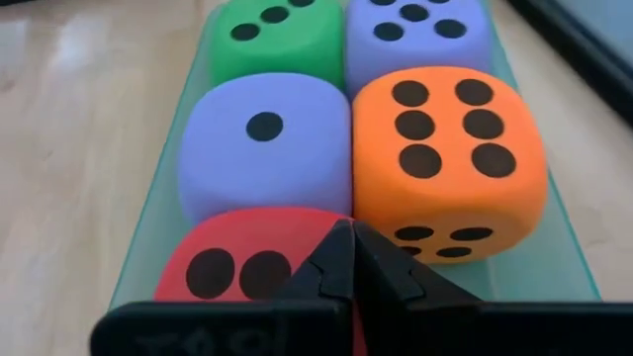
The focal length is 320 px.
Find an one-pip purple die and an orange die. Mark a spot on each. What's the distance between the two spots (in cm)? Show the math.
One-pip purple die: pixel (267, 147), depth ≈ 11.5 cm
Orange die: pixel (451, 167), depth ≈ 10.3 cm
Gap across the image ≈ 6.1 cm
Depth gap = 11.5 − 10.3 = 1.2 cm
Total distance = √(gap across the image² + depth gap²) = √(6.1² + 1.2²) = 6.2 cm
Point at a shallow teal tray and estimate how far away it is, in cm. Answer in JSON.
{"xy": [539, 272], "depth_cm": 13.2}
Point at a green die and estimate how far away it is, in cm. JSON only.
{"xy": [275, 35], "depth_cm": 14.5}
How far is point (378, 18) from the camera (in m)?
0.14
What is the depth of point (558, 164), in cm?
14.9
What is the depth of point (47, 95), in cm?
18.2
